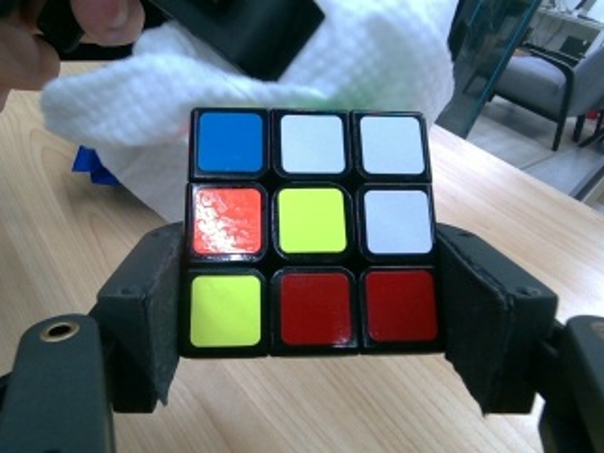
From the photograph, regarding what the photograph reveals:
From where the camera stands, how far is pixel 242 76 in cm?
10.8

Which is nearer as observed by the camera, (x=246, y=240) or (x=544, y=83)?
(x=246, y=240)

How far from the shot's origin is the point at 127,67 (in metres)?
0.112

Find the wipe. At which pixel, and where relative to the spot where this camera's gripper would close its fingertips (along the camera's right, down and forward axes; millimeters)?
[374, 65], offset (18, -48, -5)

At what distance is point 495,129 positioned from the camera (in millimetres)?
2933

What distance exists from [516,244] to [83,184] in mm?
343

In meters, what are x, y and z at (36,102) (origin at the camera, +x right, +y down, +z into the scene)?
(-0.228, -0.107, 0.335)

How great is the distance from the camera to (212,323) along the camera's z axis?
0.083 metres

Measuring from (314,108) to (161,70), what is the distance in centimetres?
4.8

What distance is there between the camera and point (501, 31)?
6.054 ft

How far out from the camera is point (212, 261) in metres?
0.087

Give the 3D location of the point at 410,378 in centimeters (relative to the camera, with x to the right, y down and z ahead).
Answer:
(5.5, 7.8, 21.5)

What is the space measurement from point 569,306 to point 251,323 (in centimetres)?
30.2

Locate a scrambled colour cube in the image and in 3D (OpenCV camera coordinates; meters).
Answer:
(310, 231), at (0.002, 0.001, 0.090)

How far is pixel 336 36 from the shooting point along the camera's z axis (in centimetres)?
10.2

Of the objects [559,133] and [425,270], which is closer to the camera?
[425,270]

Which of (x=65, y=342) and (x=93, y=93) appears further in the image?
(x=93, y=93)

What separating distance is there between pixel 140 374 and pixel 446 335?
6.2cm

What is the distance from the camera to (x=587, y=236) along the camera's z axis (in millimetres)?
409
